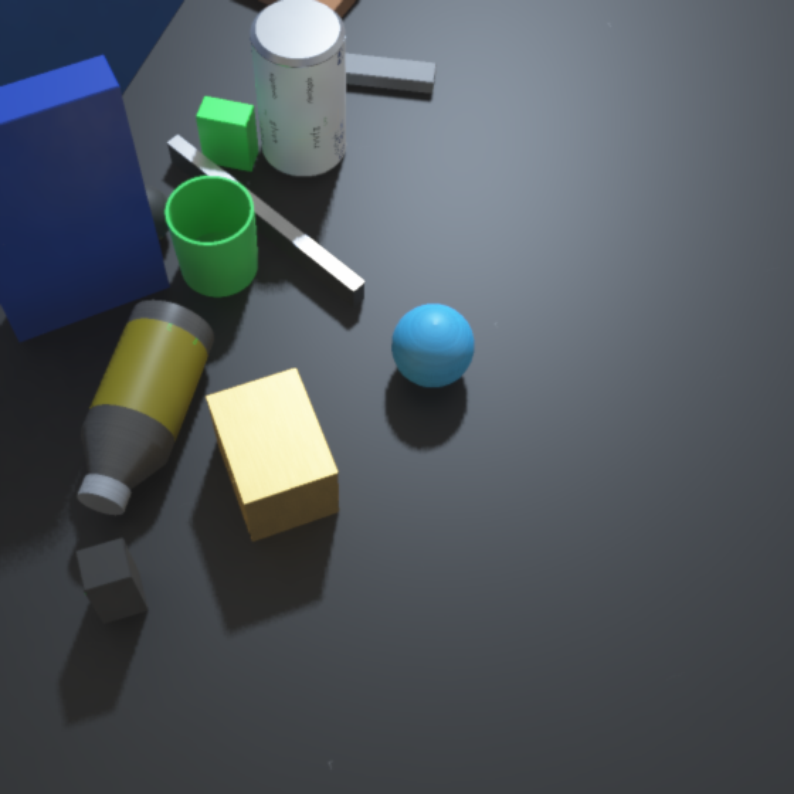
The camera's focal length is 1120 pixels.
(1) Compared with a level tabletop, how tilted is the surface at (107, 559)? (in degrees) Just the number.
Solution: 0
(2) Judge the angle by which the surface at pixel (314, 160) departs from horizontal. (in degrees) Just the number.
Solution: 90
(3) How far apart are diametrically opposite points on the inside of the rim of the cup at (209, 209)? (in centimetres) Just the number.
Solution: 5.6
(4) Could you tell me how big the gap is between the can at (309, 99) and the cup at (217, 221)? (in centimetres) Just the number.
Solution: 6.6
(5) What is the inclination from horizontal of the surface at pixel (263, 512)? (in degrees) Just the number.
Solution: 90
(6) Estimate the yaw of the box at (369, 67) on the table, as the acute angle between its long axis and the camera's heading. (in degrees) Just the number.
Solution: 87
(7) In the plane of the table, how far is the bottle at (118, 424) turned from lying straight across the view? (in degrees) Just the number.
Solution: 76
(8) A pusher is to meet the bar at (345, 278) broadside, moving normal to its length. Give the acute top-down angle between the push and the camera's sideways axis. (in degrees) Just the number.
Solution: 51
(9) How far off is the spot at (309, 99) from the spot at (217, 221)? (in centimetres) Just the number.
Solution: 11.2
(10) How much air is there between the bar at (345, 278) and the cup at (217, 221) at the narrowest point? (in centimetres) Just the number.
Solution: 1.2
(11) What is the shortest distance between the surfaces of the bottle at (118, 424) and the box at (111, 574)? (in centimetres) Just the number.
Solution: 3.2
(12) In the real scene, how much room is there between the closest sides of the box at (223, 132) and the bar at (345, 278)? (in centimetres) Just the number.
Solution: 0.6
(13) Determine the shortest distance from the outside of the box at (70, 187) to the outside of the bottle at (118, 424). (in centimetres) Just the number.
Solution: 3.2
